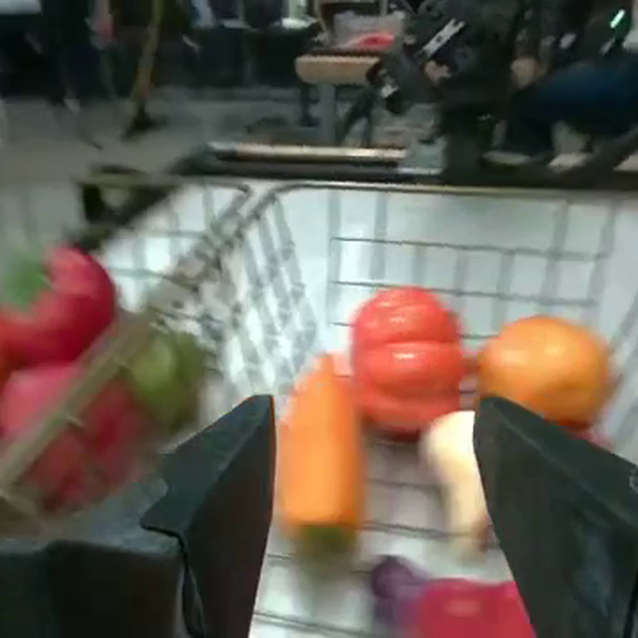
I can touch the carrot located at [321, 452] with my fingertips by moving 0.01 m left, 0.09 m down and 0.13 m forward.
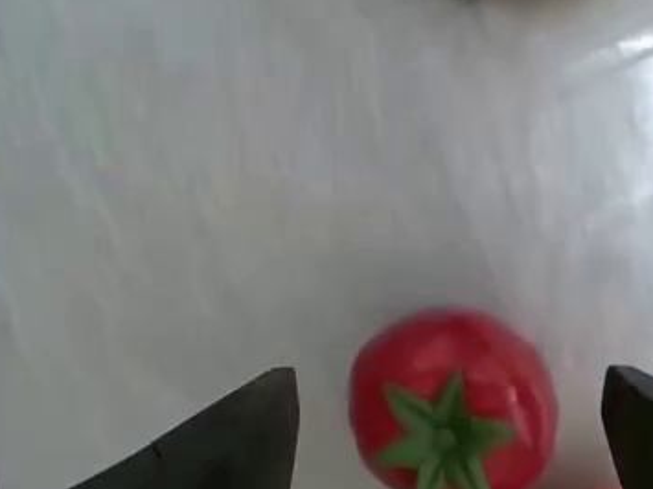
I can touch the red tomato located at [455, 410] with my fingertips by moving 0.01 m right, 0.04 m down and 0.06 m forward.
